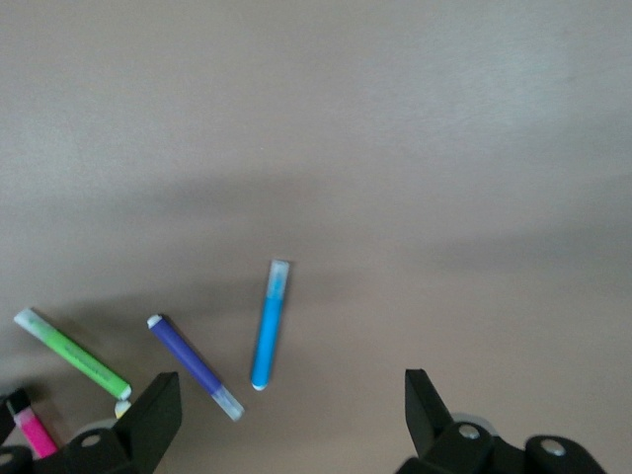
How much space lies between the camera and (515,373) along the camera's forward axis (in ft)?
1.209

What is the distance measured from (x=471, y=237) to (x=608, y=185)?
121 mm

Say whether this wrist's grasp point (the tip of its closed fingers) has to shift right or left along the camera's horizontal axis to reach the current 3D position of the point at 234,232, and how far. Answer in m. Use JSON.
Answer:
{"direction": "left", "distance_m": 0.066}

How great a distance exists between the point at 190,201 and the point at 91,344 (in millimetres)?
184

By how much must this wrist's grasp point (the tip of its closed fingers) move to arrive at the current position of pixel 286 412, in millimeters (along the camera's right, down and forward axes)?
(-22, 119, 228)

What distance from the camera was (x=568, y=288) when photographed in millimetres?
346

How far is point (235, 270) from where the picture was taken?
35.8 centimetres

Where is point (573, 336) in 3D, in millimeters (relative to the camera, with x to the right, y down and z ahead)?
(240, 92, 357)

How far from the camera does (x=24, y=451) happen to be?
0.324ft

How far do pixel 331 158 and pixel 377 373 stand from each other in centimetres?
21.3

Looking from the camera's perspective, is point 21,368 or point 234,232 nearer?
point 234,232

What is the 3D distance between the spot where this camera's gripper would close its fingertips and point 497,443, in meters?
0.085

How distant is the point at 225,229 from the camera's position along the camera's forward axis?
13.75 inches

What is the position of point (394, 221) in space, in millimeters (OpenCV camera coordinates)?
(68, -15, 340)

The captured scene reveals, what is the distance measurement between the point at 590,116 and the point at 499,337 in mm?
207

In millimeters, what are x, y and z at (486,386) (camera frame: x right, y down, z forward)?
(165, 146, 374)

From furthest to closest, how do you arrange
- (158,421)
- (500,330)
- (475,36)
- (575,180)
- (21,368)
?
(21,368) > (500,330) > (575,180) > (475,36) > (158,421)

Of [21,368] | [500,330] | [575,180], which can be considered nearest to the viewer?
[575,180]

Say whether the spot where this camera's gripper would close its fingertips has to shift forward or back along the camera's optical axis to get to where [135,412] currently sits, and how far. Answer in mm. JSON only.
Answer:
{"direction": "back", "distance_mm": 45}

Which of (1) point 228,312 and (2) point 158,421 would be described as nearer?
(2) point 158,421

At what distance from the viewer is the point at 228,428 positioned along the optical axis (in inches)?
15.73

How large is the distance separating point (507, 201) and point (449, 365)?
0.540ft

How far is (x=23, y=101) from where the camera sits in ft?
1.084

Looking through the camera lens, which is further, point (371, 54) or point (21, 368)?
point (21, 368)

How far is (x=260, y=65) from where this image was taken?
315 millimetres

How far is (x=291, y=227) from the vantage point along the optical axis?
346 millimetres

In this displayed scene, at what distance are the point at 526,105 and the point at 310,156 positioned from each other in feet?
0.601
